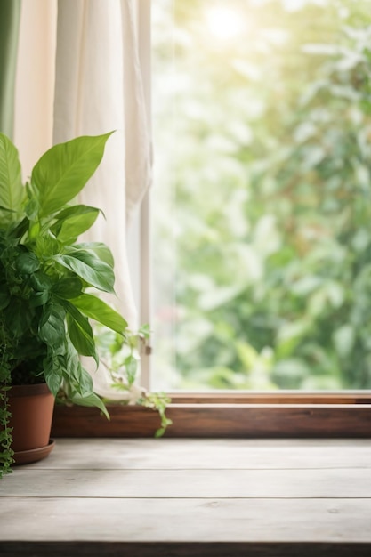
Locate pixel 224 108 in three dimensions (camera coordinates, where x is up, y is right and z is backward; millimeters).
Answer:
(1033, 237, -3506)

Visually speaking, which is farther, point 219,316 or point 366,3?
point 219,316

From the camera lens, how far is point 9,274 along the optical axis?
994 mm

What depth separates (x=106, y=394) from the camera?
4.17ft

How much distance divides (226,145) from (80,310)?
2.63 metres

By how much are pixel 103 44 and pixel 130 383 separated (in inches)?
29.2

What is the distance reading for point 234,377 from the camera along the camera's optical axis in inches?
133

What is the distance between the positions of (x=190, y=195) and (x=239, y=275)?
575mm

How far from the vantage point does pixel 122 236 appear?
4.12ft

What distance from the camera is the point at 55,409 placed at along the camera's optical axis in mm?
1318

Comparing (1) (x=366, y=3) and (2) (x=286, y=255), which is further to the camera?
(2) (x=286, y=255)

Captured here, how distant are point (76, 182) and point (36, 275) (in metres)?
0.19

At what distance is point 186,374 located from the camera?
3.51 metres

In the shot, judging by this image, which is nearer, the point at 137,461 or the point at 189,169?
the point at 137,461

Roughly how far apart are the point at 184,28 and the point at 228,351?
1899 millimetres

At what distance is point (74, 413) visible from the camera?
1314mm

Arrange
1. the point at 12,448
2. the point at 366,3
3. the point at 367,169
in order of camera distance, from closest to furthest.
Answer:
the point at 12,448 < the point at 366,3 < the point at 367,169

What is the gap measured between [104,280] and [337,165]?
250cm

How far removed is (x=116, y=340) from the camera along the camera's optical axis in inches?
51.9

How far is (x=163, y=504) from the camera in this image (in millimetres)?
886

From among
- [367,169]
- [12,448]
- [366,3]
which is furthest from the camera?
[367,169]

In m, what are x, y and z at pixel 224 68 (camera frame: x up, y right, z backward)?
(1.25, 0.23, -3.44)

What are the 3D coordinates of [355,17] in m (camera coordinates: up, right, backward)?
(1.20, 0.78, -2.66)
